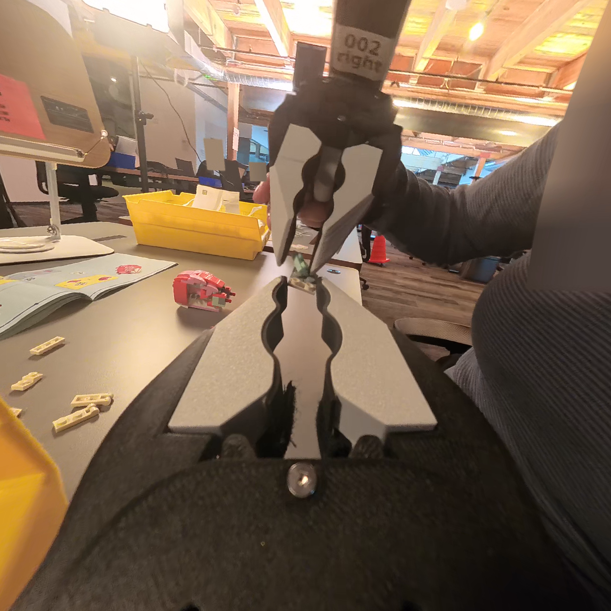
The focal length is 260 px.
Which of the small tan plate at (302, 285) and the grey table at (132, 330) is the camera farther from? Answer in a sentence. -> Of the small tan plate at (302, 285) and the grey table at (132, 330), the camera is farther from the grey table.
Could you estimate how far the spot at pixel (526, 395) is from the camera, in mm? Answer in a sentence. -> The z-distance from the camera to the spot at pixel (526, 395) is 185mm.
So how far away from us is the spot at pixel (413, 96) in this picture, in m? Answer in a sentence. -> The spot at pixel (413, 96) has a depth from the camera of 4.858m.
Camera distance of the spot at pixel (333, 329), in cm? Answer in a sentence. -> The distance from the camera to the spot at pixel (333, 329) is 10.1cm.
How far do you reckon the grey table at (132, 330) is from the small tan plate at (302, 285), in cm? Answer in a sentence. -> The direct distance between the grey table at (132, 330) and the small tan plate at (302, 285) works out to 23.6cm.
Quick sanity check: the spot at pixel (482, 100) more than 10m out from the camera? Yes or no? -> No.
